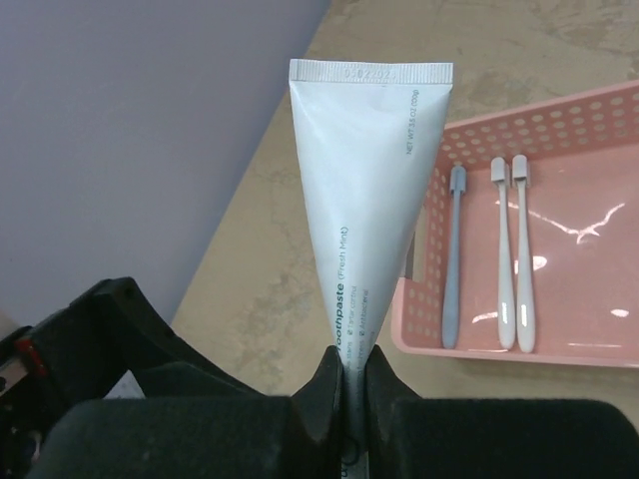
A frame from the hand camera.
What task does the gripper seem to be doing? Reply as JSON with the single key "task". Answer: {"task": "moving a toothpaste tube, perhaps to or from the basket"}
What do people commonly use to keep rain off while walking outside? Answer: An umbrella
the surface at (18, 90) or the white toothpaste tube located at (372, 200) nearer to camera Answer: the white toothpaste tube located at (372, 200)
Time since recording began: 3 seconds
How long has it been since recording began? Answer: It has been 3 seconds since recording began.
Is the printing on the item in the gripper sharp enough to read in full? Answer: No, some of the larger print is readable, but the smaller text is too blurry to make out.
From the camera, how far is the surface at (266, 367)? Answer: 55 cm
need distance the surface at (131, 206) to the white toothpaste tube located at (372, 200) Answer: 58 cm
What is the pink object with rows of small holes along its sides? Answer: A plastic basket
